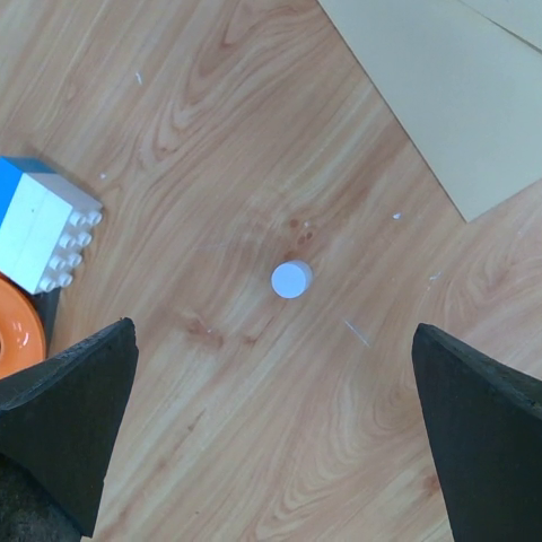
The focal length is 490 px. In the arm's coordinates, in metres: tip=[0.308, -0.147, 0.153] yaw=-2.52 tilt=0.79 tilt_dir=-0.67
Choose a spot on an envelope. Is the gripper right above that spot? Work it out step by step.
Envelope: pixel (514, 79)
Where the gripper would land: (341, 273)
Error right in the image ≈ 0.085 m
Error up in the image ≈ 0.104 m
Image right, in the arm's axes = (cos(yaw), sin(yaw)) = (cos(-2.52), sin(-2.52)) = (-0.813, -0.582)
Image up, in the arm's axes = (-sin(yaw), cos(yaw)) = (0.582, -0.813)
Move = error right * image right + error up * image up = 0.085 * (-0.813, -0.582) + 0.104 * (0.582, -0.813) = (-0.009, -0.134) m
New position = tip + move = (0.308, -0.147) + (-0.009, -0.134) = (0.299, -0.281) m
Length of the move = sqrt((-0.009)^2 + (-0.134)^2) = 0.134 m
Lined up (within 0.02 m)? 0.134 >= 0.02, so no
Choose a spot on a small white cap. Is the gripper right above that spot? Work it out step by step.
Small white cap: pixel (291, 279)
Where the gripper would land: (341, 273)
Error right in the image ≈ -0.025 m
Error up in the image ≈ -0.002 m
Image right, in the arm's axes = (cos(yaw), sin(yaw)) = (cos(-2.52), sin(-2.52)) = (-0.813, -0.582)
Image up, in the arm's axes = (-sin(yaw), cos(yaw)) = (0.582, -0.813)
Move = error right * image right + error up * image up = -0.025 * (-0.813, -0.582) + (-0.002) * (0.582, -0.813) = (0.019, 0.016) m
New position = tip + move = (0.308, -0.147) + (0.019, 0.016) = (0.327, -0.131) m
Length of the move = sqrt(0.019^2 + 0.016^2) = 0.025 m
Lined up (within 0.02 m)? 0.025 >= 0.02, so no
